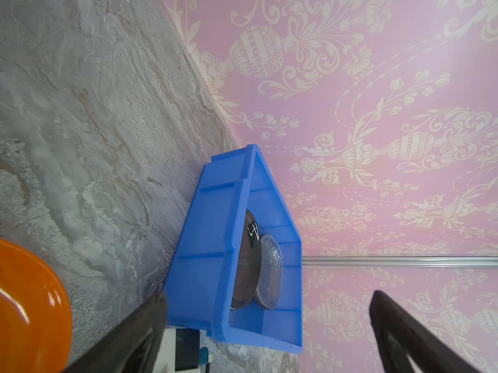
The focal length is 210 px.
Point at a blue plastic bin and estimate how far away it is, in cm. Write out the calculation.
Pixel: (230, 225)
Opposite edges: (231, 151), (233, 343)
Size in the image = √((233 − 231)² + (343 − 151)²) = 192 px
Real size ≈ 23.6 cm
Distance = focal length × real size ÷ size in the image = 210 × 23.6 ÷ 192 = 25.8 cm
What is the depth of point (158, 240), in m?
0.25
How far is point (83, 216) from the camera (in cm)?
18.2
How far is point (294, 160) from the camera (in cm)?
55.6
